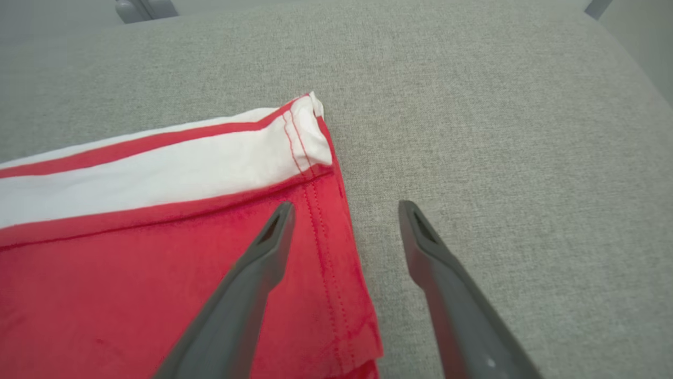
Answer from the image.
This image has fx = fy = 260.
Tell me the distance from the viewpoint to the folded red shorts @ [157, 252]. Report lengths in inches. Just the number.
4.9

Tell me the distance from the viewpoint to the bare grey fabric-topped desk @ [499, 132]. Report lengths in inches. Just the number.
6.1

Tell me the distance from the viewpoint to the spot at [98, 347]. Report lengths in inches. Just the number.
4.3

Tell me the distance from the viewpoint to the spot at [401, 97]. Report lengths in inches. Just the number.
6.6

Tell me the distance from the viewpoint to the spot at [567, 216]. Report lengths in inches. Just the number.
5.3

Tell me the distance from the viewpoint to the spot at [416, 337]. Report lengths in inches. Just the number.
4.4

